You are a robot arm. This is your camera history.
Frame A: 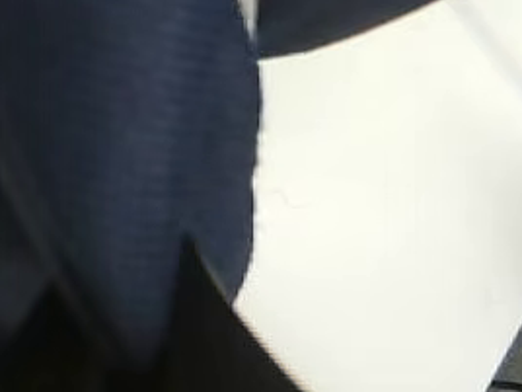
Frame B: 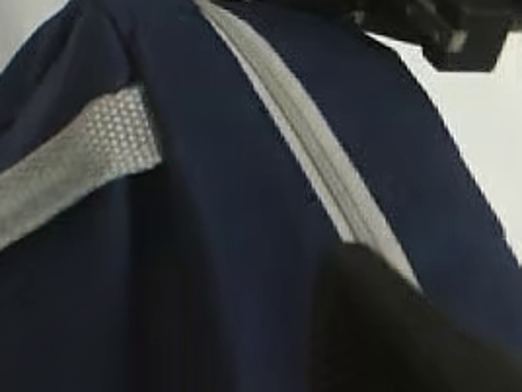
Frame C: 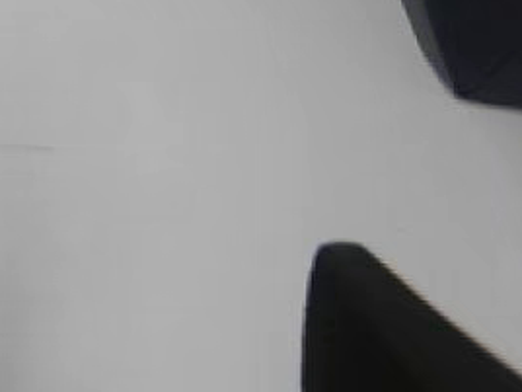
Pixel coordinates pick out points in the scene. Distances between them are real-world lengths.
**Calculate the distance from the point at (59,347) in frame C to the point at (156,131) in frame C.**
Approximately 0.118 metres.

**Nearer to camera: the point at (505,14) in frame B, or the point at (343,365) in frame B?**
The point at (343,365) in frame B, by the look of it.

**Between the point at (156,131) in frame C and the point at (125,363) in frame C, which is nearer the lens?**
Should be the point at (125,363) in frame C.

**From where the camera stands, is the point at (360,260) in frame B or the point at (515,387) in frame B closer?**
The point at (515,387) in frame B is closer.

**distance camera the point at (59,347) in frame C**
Around 0.379 metres.

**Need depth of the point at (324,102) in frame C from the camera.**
It's roughly 0.486 metres from the lens.

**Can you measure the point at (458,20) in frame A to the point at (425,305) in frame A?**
It comes to 0.126 metres.

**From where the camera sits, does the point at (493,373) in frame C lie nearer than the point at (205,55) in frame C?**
yes

